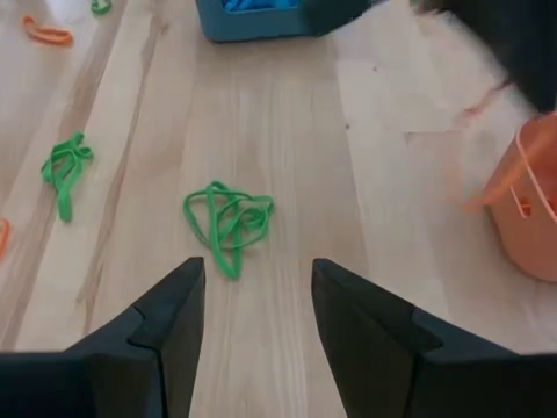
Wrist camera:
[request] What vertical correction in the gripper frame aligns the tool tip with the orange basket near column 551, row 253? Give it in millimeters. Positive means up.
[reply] -45
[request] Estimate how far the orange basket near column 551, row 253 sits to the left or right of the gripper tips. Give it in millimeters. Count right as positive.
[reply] +180
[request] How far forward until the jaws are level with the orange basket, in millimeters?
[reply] 99
